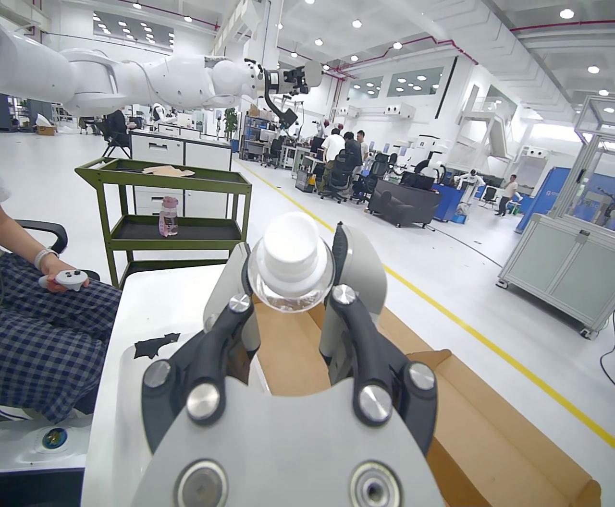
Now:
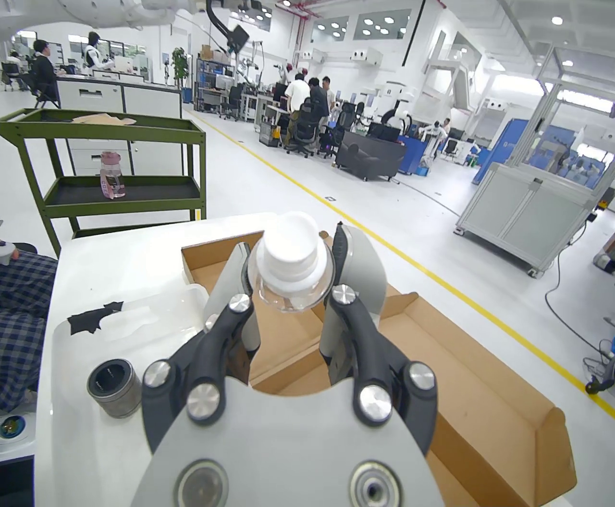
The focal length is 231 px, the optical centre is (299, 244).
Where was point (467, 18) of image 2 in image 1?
[500, 72]
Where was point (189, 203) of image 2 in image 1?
[231, 244]
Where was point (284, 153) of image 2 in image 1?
[318, 198]
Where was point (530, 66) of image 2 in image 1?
[569, 115]
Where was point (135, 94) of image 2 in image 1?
[194, 149]
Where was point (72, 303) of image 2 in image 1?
[131, 329]
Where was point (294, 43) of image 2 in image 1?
[331, 101]
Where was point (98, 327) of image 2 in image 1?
[156, 354]
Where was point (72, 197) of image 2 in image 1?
[133, 232]
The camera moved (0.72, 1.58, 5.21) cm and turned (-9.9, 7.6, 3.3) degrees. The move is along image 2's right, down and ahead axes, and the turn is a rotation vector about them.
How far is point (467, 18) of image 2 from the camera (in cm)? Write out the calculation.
Match in image 1: (500, 72)
Lens distortion: too large to triangulate
Estimated depth ≈ 339.1 cm
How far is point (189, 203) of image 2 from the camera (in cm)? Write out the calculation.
Match in image 1: (231, 244)
Lens distortion: small
Corrected for the turn = (231, 244) rotated by (9.9, -7.6, -3.3) degrees = (194, 208)
Shift in x = 194 − 189 = 5 px, too small to triangulate
Estimated depth ≈ 110.5 cm
